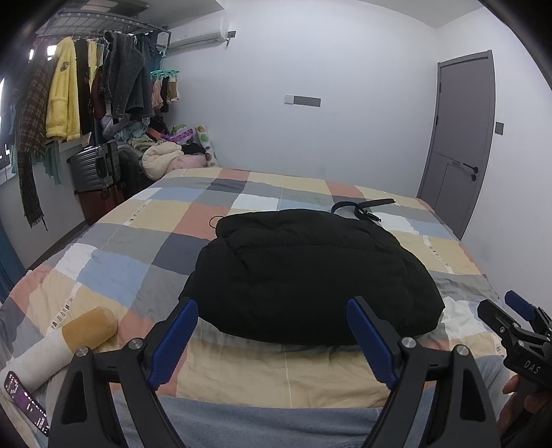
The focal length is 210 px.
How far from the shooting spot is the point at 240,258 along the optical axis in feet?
1.250

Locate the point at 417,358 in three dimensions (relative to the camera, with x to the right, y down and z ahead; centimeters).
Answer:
(5.8, 4.7, 6.1)

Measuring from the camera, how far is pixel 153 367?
62mm

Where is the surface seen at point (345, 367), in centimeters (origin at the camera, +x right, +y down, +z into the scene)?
(13.3, 23.6, 32.8)

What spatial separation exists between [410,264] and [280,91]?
78.54 inches

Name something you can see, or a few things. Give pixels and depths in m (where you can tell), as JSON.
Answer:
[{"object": "black puffy garment", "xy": [307, 272], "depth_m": 0.356}, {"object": "yellow-and-white roll", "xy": [69, 341]}, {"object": "black belt", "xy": [362, 209], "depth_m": 0.863}, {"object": "phone", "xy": [24, 401]}, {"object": "checked bed cover", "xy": [145, 248], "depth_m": 0.591}, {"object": "door", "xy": [459, 138]}]

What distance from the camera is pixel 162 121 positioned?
6.272ft

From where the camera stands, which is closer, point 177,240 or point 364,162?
point 177,240

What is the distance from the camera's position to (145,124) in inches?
64.18

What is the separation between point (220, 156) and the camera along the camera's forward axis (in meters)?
2.149

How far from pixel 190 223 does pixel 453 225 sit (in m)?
1.900

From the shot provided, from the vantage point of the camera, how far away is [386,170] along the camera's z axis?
1912mm

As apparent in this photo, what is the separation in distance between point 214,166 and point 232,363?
213.4 centimetres

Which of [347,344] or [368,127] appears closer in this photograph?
[347,344]

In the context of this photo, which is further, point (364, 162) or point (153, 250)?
point (364, 162)

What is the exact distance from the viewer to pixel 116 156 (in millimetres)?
1483

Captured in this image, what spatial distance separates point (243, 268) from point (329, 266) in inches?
6.00

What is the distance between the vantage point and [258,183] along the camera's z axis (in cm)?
111.6
